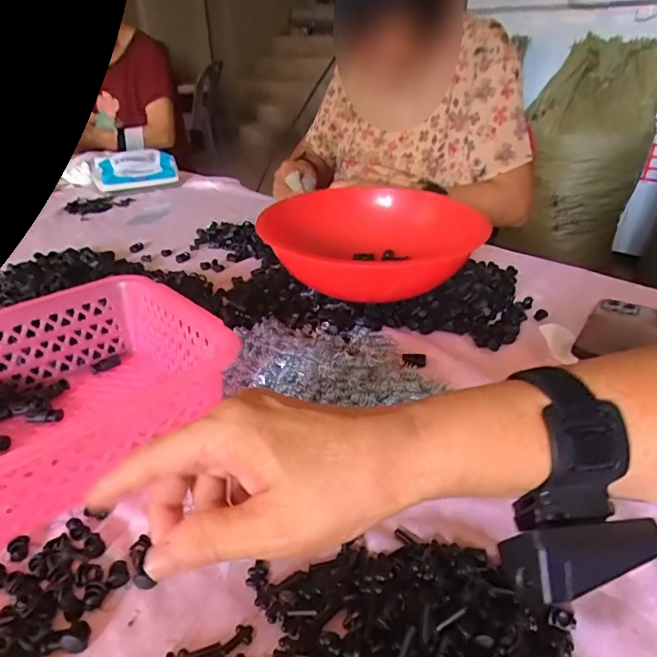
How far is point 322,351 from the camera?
0.434 metres

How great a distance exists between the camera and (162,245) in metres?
0.749

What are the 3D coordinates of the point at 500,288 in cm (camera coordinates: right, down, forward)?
(19.6, -4.5, 56.1)

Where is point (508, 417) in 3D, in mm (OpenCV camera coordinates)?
(78, 38, 213)

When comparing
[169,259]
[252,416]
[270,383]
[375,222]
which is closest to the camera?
[252,416]

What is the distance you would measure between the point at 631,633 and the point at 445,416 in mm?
165

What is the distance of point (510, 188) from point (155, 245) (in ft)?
1.907

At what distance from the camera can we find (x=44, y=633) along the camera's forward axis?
0.831ft

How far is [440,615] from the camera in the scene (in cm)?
26.1

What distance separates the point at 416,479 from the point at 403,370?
0.238 meters

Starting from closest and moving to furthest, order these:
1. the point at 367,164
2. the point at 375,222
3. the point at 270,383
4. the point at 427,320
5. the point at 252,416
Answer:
the point at 252,416
the point at 270,383
the point at 427,320
the point at 375,222
the point at 367,164

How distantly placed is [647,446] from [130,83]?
163.0 centimetres

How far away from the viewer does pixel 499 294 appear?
55.5 cm

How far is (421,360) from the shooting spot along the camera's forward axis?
46.5 centimetres

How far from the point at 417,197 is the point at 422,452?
454 mm

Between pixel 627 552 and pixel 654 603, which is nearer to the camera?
pixel 627 552

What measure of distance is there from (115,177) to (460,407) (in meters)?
0.996

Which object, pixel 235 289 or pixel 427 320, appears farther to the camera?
pixel 235 289

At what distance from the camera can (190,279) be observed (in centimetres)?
61.6

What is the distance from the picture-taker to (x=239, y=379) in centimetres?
42.5

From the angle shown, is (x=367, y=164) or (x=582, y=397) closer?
(x=582, y=397)

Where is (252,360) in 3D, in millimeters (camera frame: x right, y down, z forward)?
(-68, 28, 442)

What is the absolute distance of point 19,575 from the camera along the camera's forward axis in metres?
0.289
